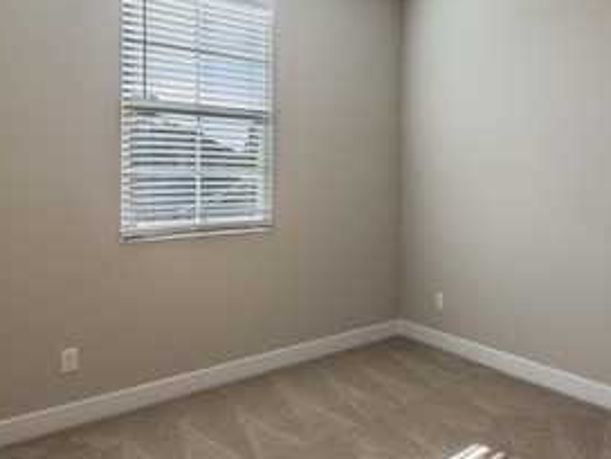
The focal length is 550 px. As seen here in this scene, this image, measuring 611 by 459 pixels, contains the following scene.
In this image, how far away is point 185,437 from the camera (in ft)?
9.29

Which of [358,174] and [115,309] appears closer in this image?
[115,309]

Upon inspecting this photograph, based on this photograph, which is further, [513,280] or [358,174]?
[358,174]

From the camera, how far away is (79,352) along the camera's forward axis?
119 inches

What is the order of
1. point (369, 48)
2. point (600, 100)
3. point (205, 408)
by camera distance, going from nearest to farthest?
point (600, 100) → point (205, 408) → point (369, 48)

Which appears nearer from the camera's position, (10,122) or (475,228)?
(10,122)

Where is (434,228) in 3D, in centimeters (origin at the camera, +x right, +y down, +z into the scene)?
(95, -2, 379)

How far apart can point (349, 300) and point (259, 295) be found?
0.70m

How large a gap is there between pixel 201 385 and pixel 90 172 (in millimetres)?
1322

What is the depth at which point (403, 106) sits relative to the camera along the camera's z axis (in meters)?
3.98

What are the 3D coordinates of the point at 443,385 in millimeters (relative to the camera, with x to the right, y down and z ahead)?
(839, 901, 3186)

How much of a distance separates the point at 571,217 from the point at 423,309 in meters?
1.41

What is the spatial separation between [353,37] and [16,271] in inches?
94.5

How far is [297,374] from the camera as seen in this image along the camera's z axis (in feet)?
11.5

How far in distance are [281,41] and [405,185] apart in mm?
1362

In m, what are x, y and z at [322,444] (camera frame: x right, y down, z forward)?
(0.12, 0.98, 2.65)

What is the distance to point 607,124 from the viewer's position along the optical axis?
260 centimetres

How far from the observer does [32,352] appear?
292cm

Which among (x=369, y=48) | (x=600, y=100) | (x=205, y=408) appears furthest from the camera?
(x=369, y=48)

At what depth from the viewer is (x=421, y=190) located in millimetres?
3878

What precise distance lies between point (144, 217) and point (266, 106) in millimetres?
967

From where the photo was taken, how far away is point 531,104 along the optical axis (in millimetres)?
3013

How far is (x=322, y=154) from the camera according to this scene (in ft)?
12.1
